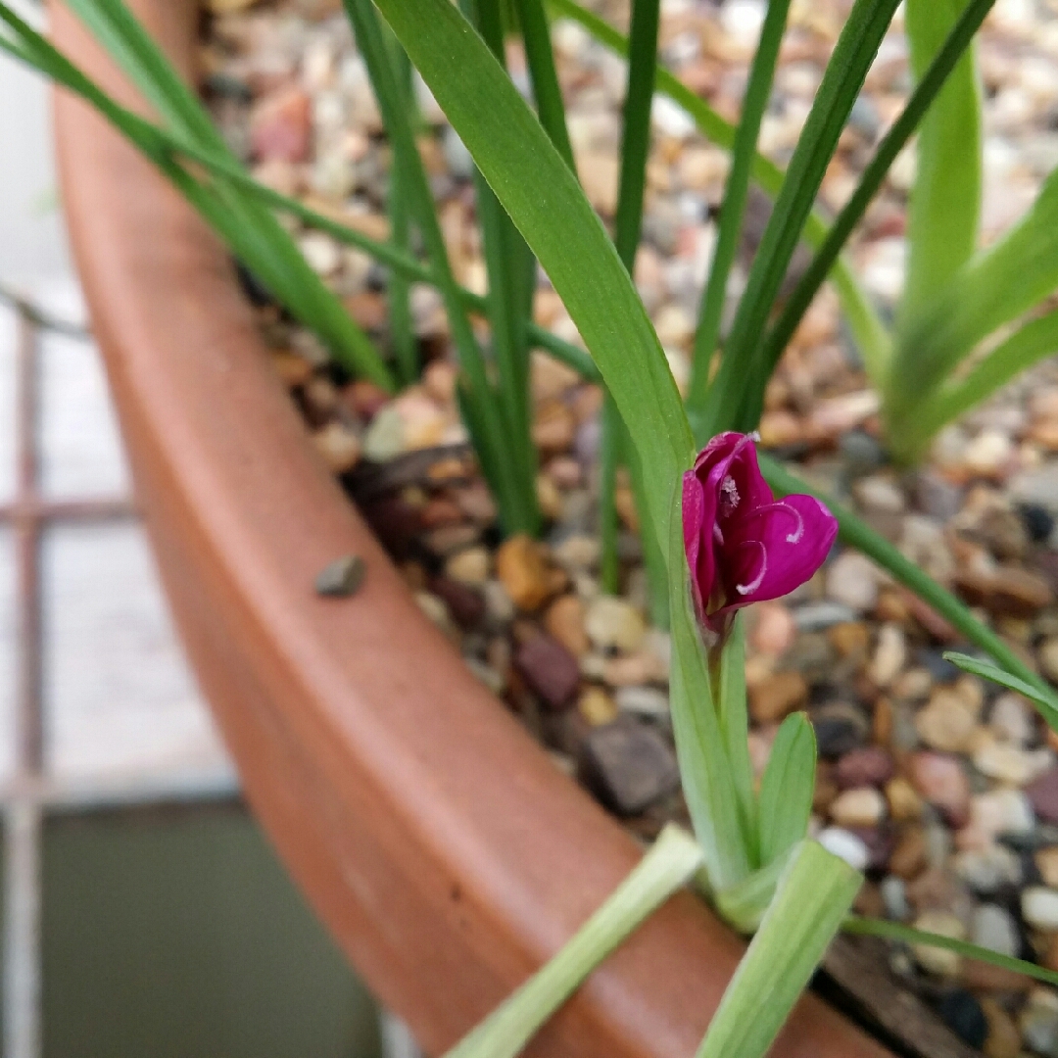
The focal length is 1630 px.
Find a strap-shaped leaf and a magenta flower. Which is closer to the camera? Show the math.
Strap-shaped leaf: pixel (788, 789), depth ~ 21.9 cm
Magenta flower: pixel (745, 532), depth ~ 18.8 cm
Depths: 18.8 < 21.9
Closer to the camera: magenta flower
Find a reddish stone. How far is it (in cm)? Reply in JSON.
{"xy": [281, 126], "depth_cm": 37.8}
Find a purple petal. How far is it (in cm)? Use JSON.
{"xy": [698, 539], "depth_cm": 18.6}
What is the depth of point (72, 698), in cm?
38.0
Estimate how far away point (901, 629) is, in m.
0.311
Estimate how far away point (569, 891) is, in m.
0.235
